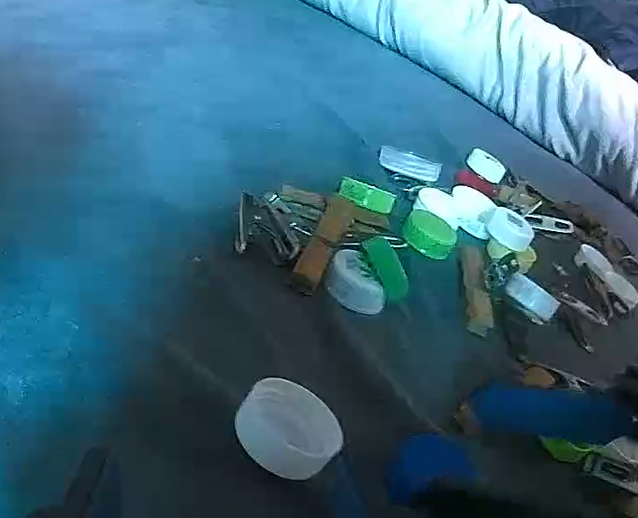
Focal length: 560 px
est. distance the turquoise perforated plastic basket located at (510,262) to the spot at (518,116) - turquoise perforated plastic basket not visible
pixel of the white cap - (288,426)
